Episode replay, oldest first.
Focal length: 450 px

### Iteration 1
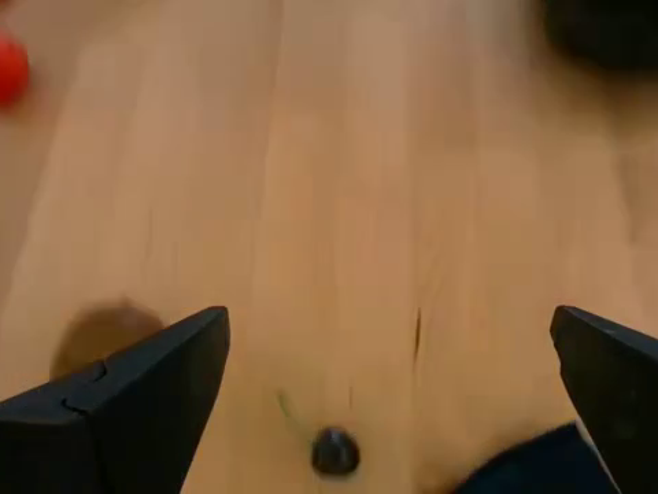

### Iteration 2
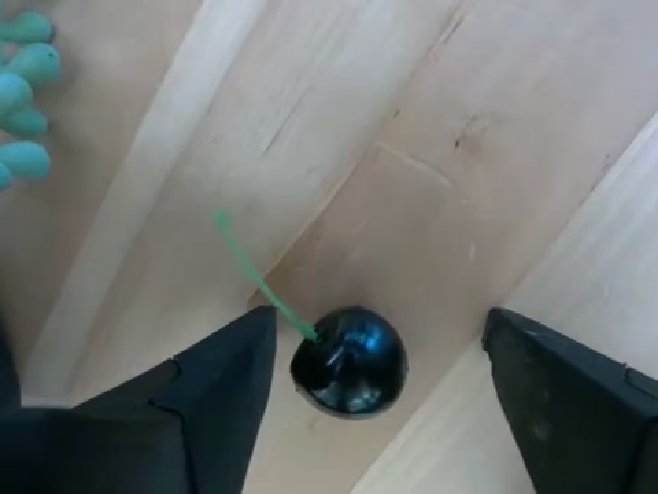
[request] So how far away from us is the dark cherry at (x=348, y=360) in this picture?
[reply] The dark cherry at (x=348, y=360) has a depth from the camera of 8.8 centimetres.
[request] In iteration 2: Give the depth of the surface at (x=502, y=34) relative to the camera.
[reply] The camera sees the surface at (x=502, y=34) at a depth of 8.1 centimetres.
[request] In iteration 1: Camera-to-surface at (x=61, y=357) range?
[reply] Relative to the camera, the surface at (x=61, y=357) sits at a depth of 23.7 centimetres.
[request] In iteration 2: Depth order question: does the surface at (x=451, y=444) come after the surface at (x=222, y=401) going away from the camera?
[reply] yes
